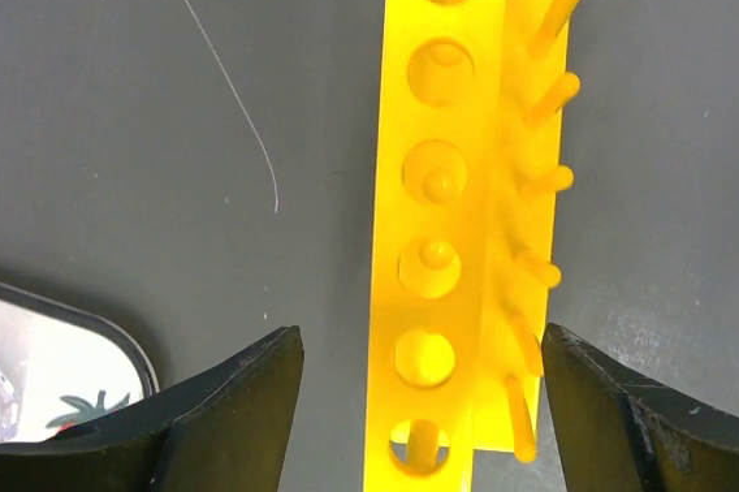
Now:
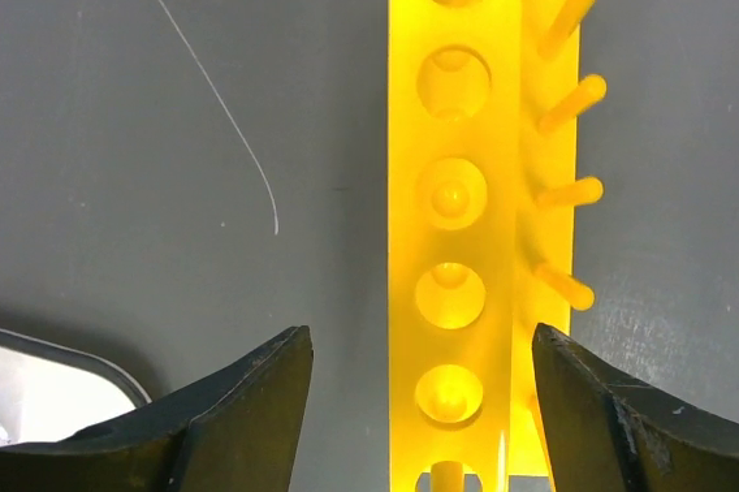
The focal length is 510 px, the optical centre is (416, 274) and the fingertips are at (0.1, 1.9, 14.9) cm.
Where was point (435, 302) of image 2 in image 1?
[414, 273]
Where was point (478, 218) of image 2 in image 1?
[457, 199]
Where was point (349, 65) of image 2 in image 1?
[350, 57]
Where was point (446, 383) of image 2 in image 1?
[421, 347]
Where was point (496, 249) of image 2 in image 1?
[473, 227]
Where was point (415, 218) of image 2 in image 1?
[399, 196]
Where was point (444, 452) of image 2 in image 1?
[415, 410]
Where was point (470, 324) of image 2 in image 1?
[446, 295]
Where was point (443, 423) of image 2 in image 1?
[415, 384]
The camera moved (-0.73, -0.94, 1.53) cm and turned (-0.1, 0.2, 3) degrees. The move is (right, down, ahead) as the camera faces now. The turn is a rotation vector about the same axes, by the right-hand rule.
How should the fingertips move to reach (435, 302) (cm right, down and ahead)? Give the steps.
Match in image 1: (414, 273)
Lens distortion: small
Without the rotation = (414, 273) rotated by (0.1, -0.2, -3) degrees = (412, 272)
Disparity in y = 272 - 302 = -30 px
Pixels from centre = 272 - 274 = -2 px
Depth = (focal length * move down - pixels from centre * move ahead) / disparity = (510 * (-0.94) - (-2) * 1.53) / (-30) = (-479.4 - (-3.06)) / (-30) = -476.34 / (-30) = 15.9 cm
Right of the camera = (x - centre x) * depth / focal length = (435 - 416) * 15.9 / 510 = 0.6 cm
Down from the camera = (y - centre y) * depth / focal length = (302 - 274) * 15.9 / 510 = 0.9 cm
Offset = (right, down, depth) - fingertips = (0.6, 0.9, 15.9) - (0.1, 1.9, 14.9) = (0.5, -1.0, 1.0) cm
Is that point where the fingertips would close? maybe
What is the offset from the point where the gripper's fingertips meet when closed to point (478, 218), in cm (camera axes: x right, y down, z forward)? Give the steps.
Match in image 1: (457, 199)
Lens distortion: small
Without the rotation = (457, 199) rotated by (0.1, -0.2, -3) degrees = (451, 196)
Disparity in x = 451 - 478 = -27 px
Pixels from centre = 451 - 416 = 35 px
Depth = (focal length * move right - pixels from centre * move ahead) / disparity = (510 * (-0.73) - 35 * 1.53) / (-27) = (-372.3 - 53.55) / (-27) = -425.85 / (-27) = 15.8 cm
Right of the camera = (x - centre x) * depth / focal length = (478 - 416) * 15.8 / 510 = 1.9 cm
Down from the camera = (y - centre y) * depth / focal length = (218 - 274) * 15.8 / 510 = -1.7 cm
Offset = (right, down, depth) - fingertips = (1.9, -1.7, 15.8) - (0.1, 1.9, 14.9) = (1.8, -3.6, 0.9) cm
Is that point where the fingertips would close? no
